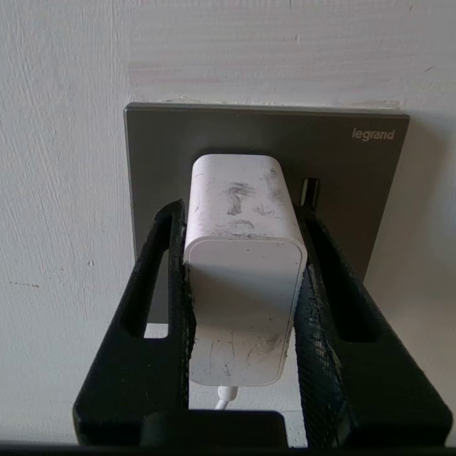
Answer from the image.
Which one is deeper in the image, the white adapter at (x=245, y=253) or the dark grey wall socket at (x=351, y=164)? the dark grey wall socket
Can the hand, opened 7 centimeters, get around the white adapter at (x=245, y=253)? yes
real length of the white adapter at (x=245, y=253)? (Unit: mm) 71 millimeters
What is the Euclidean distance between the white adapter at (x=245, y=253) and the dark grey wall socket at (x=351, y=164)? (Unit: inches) 2.3 inches
